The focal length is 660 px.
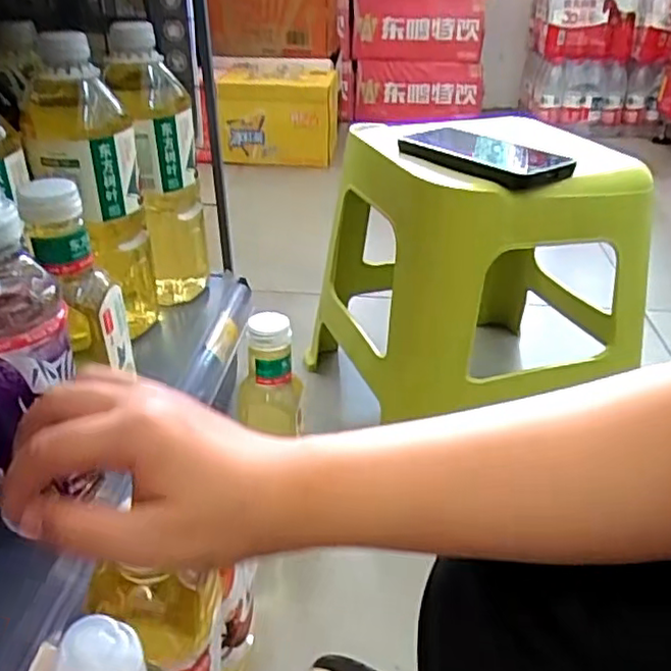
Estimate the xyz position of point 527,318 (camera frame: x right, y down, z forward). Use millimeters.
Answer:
(317, -28, 1096)

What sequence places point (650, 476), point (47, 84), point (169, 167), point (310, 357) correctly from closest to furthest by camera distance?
point (650, 476), point (47, 84), point (169, 167), point (310, 357)

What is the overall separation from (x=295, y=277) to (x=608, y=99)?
1165 mm

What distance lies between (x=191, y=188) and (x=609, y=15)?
5.315 ft

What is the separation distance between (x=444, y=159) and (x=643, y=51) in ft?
5.075

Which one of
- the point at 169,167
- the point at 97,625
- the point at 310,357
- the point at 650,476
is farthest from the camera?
the point at 310,357

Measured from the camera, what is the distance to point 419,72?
5.896 ft

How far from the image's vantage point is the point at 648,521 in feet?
0.920

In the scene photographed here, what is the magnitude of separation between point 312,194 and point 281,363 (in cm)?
109.0

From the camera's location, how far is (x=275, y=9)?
1.498 m

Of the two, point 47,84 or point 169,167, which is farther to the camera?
point 169,167

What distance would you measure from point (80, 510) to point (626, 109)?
2006 mm

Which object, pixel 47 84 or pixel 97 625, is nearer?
pixel 97 625

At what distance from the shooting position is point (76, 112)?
55.5 centimetres

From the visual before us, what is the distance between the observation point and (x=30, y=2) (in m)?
0.667

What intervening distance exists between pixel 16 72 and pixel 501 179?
1.481 ft

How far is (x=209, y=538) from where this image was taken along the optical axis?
0.268m

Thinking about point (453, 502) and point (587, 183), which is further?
point (587, 183)

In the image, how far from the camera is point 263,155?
1559 millimetres

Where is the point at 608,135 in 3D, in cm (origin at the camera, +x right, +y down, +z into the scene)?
(79.3, -58.3, 193.2)

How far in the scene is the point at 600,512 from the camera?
0.923 feet

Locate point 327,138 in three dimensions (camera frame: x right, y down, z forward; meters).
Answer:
(-0.017, -0.450, 1.514)

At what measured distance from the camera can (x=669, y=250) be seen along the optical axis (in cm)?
120.5
